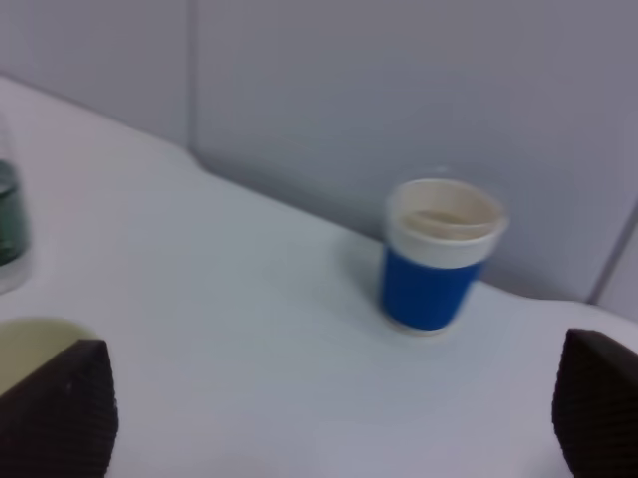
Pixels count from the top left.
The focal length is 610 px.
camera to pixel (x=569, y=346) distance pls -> Estimated at 11.4cm.
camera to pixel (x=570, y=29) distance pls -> Estimated at 41.3cm.
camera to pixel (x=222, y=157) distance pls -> Estimated at 63.5cm.
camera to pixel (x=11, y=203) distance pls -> Estimated at 40.4cm.
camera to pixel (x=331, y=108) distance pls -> Estimated at 53.9cm.
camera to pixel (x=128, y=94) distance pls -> Estimated at 66.1cm.
